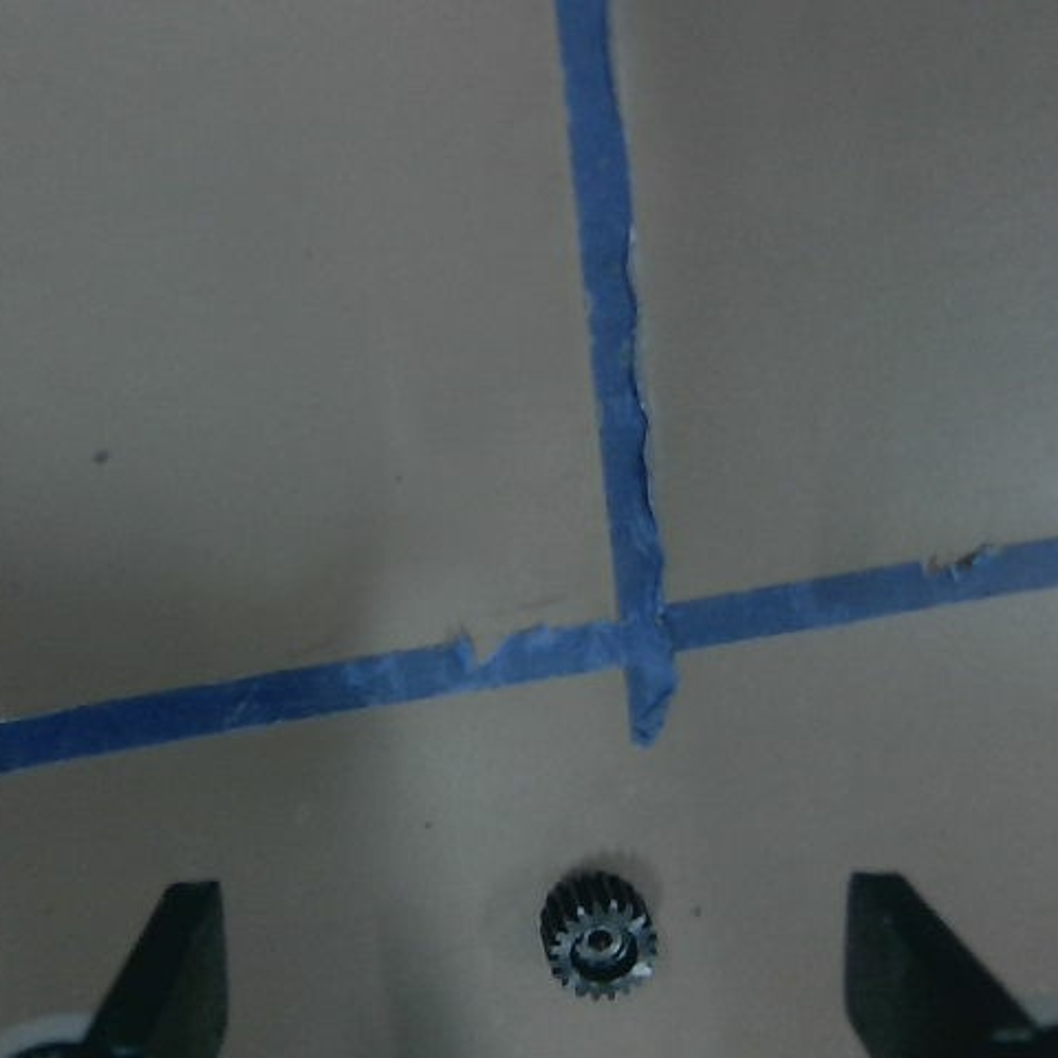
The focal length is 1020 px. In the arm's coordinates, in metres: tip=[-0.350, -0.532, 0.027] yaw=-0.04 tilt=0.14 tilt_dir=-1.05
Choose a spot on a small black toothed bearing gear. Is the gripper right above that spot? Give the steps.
Small black toothed bearing gear: pixel (598, 931)
Spot straight below the gripper: (497, 784)
Offset right in the picture: about 0.019 m
Offset up in the picture: about -0.029 m
Picture right, in the arm's axes = (cos(yaw), sin(yaw)) = (cos(-0.04), sin(-0.04)) = (0.999, -0.040)
Picture up, in the arm's axes = (-sin(yaw), cos(yaw)) = (0.040, 0.999)
Move = offset right * picture right + offset up * picture up = 0.019 * (0.999, -0.040) + (-0.029) * (0.040, 0.999) = (0.018, -0.030) m
Goal = tip + move = (-0.350, -0.532) + (0.018, -0.030) = (-0.332, -0.562) m
Distance to move = sqrt(0.018^2 + (-0.030)^2) = 0.035 m
Lined up (within 0.02 m)? 0.035 >= 0.02, so no
